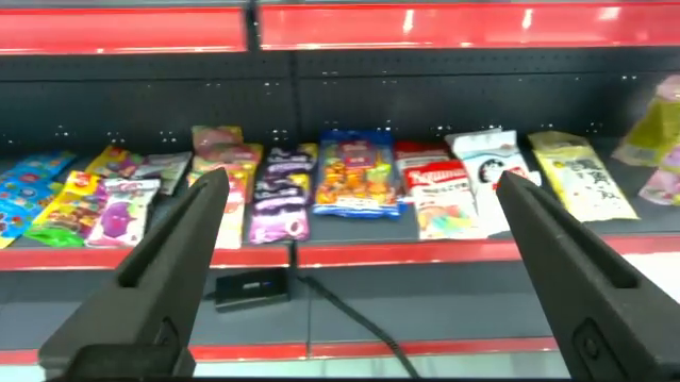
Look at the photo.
The estimated depth of the small black box @ (251,287) from the camera is 941 mm.
The estimated depth of pixel (213,18) from the camera is 334 mm.
The estimated depth of pixel (612,25) from the camera is 339 mm.
The estimated depth of pixel (101,198) from the camera is 705 mm.
